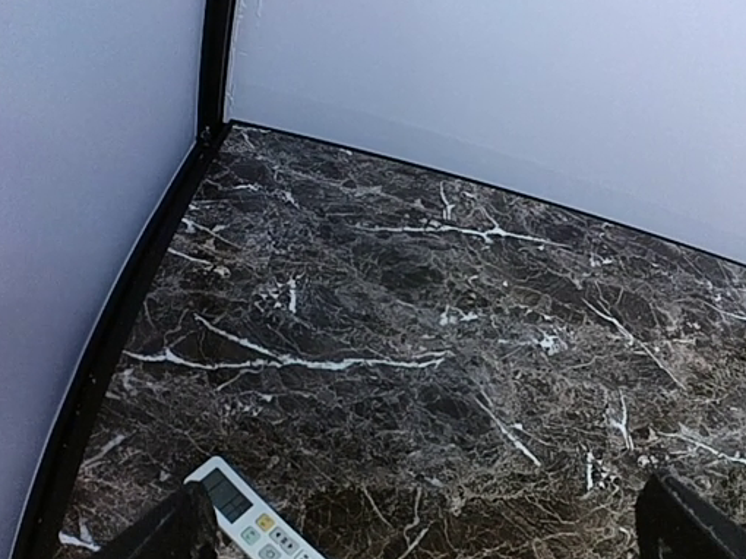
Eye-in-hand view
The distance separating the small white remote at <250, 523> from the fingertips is 261 millimetres.
